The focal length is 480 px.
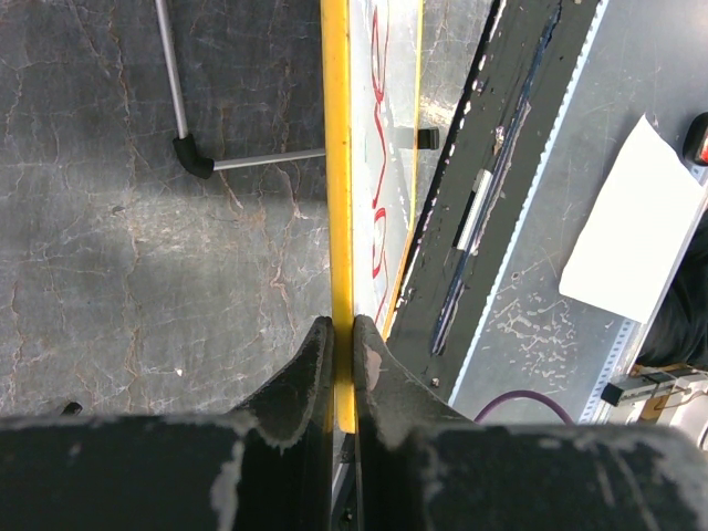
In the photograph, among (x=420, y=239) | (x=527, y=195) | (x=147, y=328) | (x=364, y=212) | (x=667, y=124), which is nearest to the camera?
(x=364, y=212)

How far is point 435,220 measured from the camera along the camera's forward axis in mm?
384

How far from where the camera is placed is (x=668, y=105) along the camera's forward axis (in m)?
0.545

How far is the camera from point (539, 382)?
1.943 ft

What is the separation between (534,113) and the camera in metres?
0.408

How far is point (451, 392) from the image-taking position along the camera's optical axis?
48.0 centimetres

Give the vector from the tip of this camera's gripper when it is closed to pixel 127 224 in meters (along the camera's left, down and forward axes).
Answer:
(0.115, -0.041, 0.098)

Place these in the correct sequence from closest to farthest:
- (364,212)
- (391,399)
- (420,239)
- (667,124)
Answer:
(391,399)
(364,212)
(420,239)
(667,124)

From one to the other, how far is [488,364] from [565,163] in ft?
0.711

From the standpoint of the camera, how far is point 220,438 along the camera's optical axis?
33 millimetres

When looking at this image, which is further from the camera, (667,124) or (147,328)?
(667,124)

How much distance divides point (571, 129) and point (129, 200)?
0.390 metres

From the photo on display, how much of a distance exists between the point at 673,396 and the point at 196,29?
3.310 ft

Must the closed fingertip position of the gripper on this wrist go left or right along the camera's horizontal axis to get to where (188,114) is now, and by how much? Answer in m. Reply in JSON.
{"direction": "left", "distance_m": 0.083}

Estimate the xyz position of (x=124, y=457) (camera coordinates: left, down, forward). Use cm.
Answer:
(1.6, 1.3, 3.2)

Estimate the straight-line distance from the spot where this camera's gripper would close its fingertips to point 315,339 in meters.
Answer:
0.029

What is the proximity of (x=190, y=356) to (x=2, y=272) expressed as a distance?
11.1 centimetres

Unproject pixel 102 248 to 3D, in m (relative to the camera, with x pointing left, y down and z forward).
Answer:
(0.129, -0.009, 0.243)

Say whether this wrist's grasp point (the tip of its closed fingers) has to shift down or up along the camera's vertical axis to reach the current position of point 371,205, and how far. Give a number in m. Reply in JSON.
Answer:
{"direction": "up", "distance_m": 0.038}

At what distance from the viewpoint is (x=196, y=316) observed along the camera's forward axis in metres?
0.288

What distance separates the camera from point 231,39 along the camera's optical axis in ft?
0.807

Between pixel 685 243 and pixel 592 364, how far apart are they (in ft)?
0.806

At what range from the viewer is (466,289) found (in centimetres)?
43.6

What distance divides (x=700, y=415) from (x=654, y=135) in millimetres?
606

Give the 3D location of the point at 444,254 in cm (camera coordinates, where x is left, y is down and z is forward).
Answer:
(-7.6, -0.9, 40.4)

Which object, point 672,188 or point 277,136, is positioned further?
point 672,188
